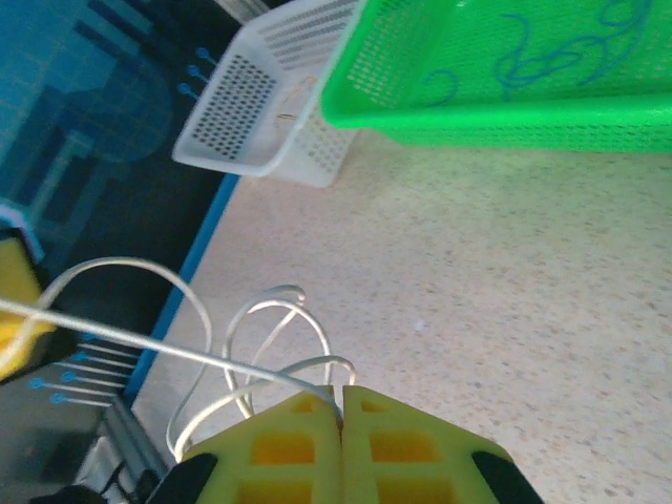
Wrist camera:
Query: Could you estimate how far the green basket at 473,110 is from the camera, in centimetres? Digits only.
Result: 27.9
Query: Need depth of the spot at 548,406 from the camera. Measure in centimetres. Digits only.
Result: 26.9
Query: Is it the spot at 217,72 or the spot at 609,167 that's closer to the camera?
Result: spot at 609,167
Query: Tell which is farther away: the spot at 284,343 or the spot at 410,303.
Result: spot at 284,343
